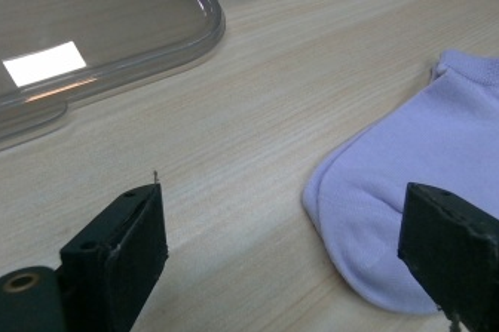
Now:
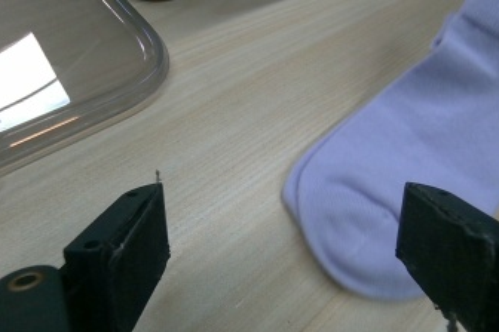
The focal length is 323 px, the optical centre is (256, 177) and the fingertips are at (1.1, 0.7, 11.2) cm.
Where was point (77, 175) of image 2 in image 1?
[139, 115]
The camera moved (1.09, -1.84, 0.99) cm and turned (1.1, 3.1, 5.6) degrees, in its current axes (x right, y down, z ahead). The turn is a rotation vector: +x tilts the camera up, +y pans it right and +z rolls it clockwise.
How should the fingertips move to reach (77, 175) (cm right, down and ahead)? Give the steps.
In image 1: (139, 115)
Lens distortion: small
Without the rotation = (139, 115) rotated by (-1.1, -3.1, -5.6) degrees = (114, 133)
Disparity in y = 133 - 175 = -42 px
Pixels from centre = 133 - 177 = -44 px
Depth = (focal length * move down - pixels from centre * move ahead) / disparity = (323 * (-1.84) - (-44) * 0.99) / (-42) = (-594.32 - (-43.56)) / (-42) = -550.76 / (-42) = 13.1 cm
Right of the camera = (x - centre x) * depth / focal length = (77 - 256) * 13.1 / 323 = -7.3 cm
Down from the camera = (y - centre y) * depth / focal length = (175 - 177) * 13.1 / 323 = -0.1 cm
From the fingertips = (right, down, depth) - fingertips = (-7.3, -0.1, 13.1) - (1.1, 0.7, 11.2) = (-8.4, -0.8, 1.9) cm
Between the fingers? no
